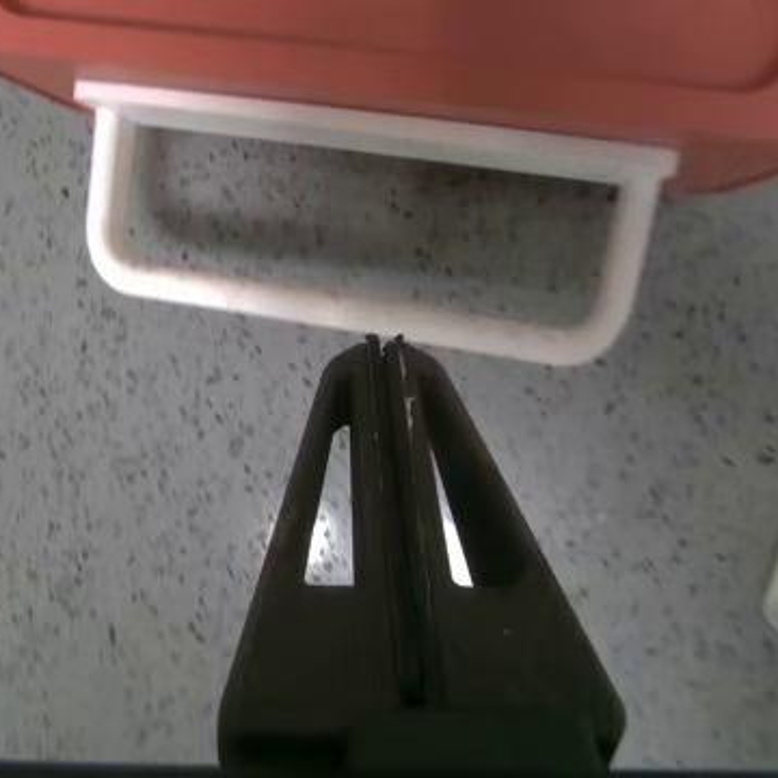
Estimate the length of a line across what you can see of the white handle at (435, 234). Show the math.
Actual size ≈ 14.7 cm
Edge pixels: (91, 191), (643, 260)
Size in the image = √((643 - 91)² + (260 - 191)²) = 556 px
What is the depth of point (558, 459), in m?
0.23
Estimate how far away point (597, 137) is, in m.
0.16
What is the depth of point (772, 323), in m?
0.21
